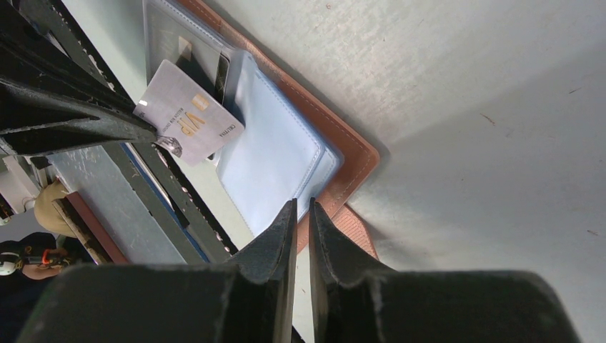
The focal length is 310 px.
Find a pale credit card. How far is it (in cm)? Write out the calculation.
Location: (196, 125)
Opposite edges: (148, 87), (218, 149)
Apparent size = √((218 − 148)² + (149 − 87)²) = 94 px
Actual size ≈ 5.2 cm
Depth = focal length × actual size / apparent size = 310 × 5.2 / 94 = 17.1 cm
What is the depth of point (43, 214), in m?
0.707
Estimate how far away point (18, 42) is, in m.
0.156
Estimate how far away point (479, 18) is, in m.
0.090
